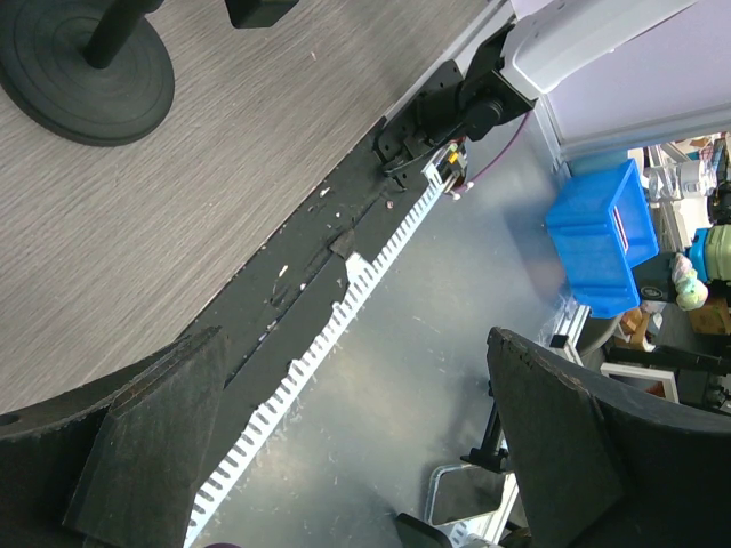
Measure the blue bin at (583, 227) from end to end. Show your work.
Physical span ≈ 25.3 cm
Opposite edges: (585, 175), (626, 311)
Apparent span = sqrt((626 - 585)^2 + (311 - 175)^2) = 142 px
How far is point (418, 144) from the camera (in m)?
0.539
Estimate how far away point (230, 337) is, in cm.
39.1
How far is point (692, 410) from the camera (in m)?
0.079
